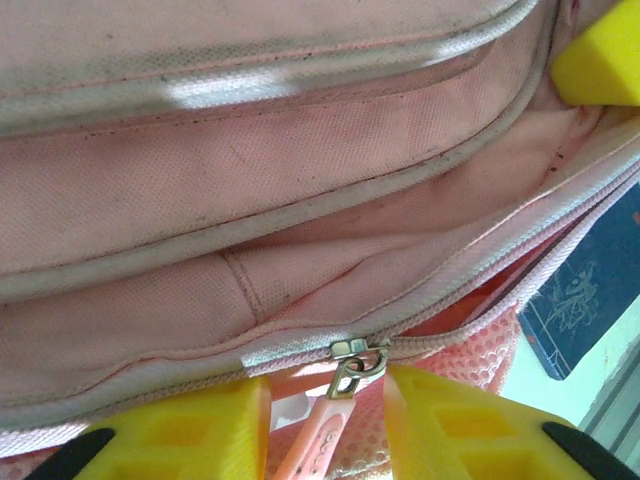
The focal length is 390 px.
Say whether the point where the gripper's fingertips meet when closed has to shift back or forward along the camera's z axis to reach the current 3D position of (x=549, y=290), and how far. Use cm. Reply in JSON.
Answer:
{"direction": "forward", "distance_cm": 13.8}

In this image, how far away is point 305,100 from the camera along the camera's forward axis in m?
0.085

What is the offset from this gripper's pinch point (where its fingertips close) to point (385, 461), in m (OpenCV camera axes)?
(0.014, 0.020, 0.002)

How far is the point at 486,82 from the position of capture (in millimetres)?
111

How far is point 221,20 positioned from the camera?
2.78 inches

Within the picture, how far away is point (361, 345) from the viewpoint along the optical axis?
3.11 inches

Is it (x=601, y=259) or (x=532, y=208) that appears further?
(x=601, y=259)

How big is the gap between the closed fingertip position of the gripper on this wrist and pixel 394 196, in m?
0.050

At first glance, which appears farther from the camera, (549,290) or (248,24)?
(549,290)

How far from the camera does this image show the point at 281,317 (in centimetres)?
8.6

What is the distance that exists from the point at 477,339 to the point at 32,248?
0.103 meters

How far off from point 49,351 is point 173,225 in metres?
0.033

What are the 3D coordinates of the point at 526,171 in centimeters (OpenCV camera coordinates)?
(6.0, -2.0, 11.5)

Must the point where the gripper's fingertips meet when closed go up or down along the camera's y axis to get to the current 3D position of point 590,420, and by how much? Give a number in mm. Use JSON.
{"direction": "down", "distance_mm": 86}

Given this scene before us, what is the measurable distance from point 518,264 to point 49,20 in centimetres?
10.9

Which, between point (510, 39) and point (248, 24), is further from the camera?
point (510, 39)

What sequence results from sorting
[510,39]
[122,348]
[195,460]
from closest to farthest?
[195,460] < [122,348] < [510,39]

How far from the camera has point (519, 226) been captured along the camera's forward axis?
90 mm

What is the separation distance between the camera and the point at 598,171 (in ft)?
0.317

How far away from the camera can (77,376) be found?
0.071 m

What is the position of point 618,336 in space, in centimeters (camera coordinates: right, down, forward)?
(21.1, 6.9, 27.6)

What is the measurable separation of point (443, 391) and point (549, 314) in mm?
193

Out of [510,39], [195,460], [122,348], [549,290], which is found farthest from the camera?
[549,290]

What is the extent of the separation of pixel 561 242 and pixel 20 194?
11.6 cm

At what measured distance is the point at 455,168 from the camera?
0.109 m

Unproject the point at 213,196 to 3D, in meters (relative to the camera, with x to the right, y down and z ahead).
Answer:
(-0.021, -0.009, 0.079)

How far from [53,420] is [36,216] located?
0.115 feet
